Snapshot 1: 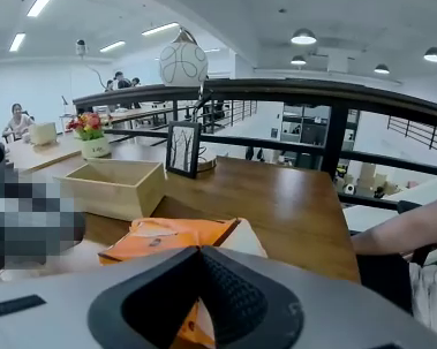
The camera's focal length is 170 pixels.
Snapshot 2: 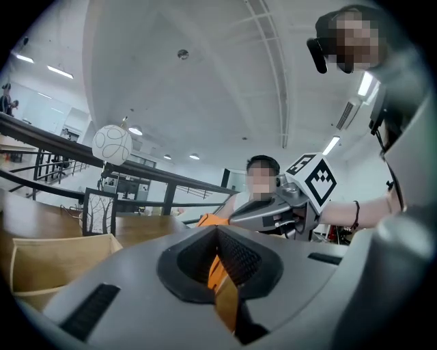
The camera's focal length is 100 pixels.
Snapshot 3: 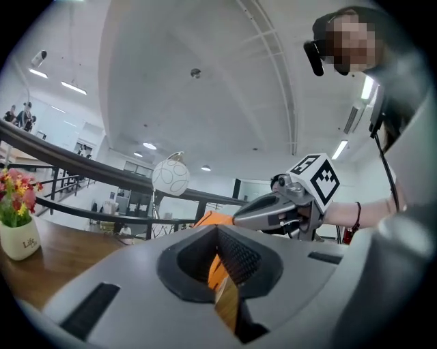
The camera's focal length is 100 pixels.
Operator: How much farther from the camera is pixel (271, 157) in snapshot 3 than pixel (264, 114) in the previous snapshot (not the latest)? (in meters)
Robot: 1.68
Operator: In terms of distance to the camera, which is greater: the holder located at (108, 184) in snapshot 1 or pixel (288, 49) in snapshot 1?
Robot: pixel (288, 49) in snapshot 1
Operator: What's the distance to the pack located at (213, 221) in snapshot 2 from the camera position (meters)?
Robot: 0.18
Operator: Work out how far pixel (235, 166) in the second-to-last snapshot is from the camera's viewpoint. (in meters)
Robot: 6.01
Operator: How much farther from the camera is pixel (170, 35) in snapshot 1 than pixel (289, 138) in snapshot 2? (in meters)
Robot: 0.62
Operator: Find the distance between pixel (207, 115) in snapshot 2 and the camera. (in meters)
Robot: 3.29
